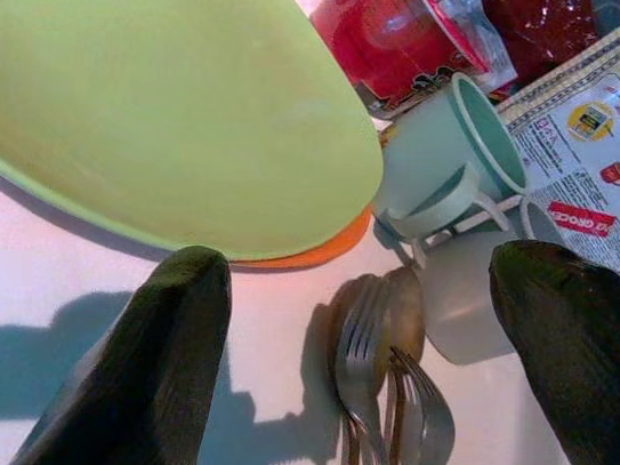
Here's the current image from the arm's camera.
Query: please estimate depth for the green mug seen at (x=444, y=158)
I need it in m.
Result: About 0.262 m
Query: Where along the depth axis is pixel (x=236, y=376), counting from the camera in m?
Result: About 0.170 m
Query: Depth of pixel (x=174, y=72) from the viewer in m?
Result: About 0.203 m
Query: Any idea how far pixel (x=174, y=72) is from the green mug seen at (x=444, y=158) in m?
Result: About 0.152 m
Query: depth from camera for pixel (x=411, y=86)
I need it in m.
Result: About 0.330 m
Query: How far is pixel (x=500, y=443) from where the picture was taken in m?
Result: About 0.274 m
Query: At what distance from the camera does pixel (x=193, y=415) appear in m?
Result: About 0.079 m
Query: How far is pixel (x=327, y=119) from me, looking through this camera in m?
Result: About 0.273 m
